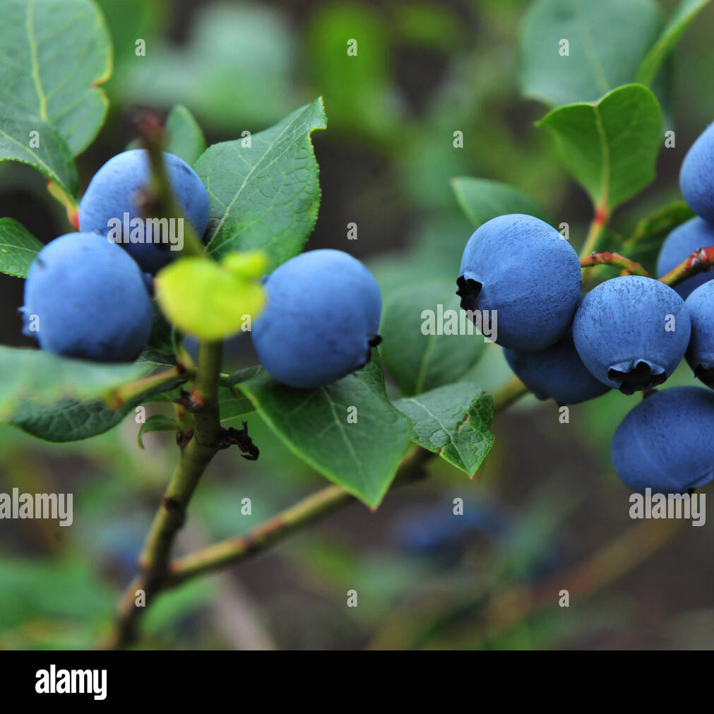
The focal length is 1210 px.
How broad is the blueberry at (520, 280) in centimeters? 1.6 cm.
What's the minimum gripper opening that fits around the green leaf at (339, 428) in centimeters? 1.4 cm.
Jaw opening for the ripe blue blueberry at (316, 320) in centimeters? 1.4 cm.
